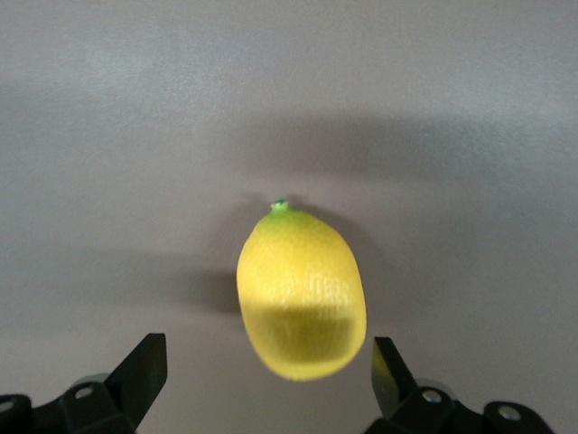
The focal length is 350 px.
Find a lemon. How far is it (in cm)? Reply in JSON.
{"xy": [302, 302], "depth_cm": 15.3}
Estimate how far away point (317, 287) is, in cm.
15.4
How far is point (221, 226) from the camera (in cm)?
20.0
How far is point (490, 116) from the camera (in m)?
0.186
